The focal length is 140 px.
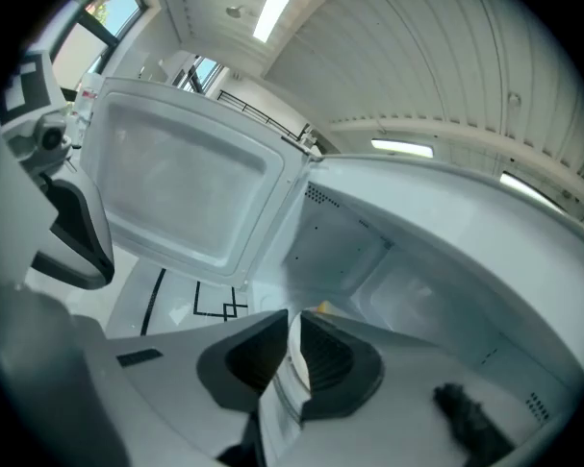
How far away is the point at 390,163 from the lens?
0.254 feet

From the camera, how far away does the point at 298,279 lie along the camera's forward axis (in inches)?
10.49

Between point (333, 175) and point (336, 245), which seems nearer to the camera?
point (333, 175)

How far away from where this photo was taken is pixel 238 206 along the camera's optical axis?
19.0 cm

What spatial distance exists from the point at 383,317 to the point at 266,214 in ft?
1.08

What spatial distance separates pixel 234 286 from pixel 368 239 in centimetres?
27.1

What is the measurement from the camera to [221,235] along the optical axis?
0.20 metres

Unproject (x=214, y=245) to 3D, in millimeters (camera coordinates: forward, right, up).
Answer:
(207, -119, -18)

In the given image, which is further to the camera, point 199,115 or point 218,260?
point 218,260

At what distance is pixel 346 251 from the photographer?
27.6cm

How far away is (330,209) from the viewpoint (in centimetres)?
20.7

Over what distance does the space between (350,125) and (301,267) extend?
3236 mm

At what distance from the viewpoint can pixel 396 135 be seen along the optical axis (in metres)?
1.81

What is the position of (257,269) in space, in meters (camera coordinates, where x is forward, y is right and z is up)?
(0.226, -0.056, -0.058)

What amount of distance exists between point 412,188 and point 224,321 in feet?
0.88

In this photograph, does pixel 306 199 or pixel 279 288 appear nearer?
pixel 306 199

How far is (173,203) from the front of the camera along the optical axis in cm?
16.8

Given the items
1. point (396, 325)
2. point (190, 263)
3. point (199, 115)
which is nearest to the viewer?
point (199, 115)

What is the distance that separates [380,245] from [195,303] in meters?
0.37

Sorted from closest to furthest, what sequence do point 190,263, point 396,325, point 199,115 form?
point 199,115 → point 190,263 → point 396,325

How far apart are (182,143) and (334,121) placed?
11.907ft

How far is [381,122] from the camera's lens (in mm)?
1809

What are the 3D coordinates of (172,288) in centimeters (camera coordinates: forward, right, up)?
(18.3, -18.8, -8.5)
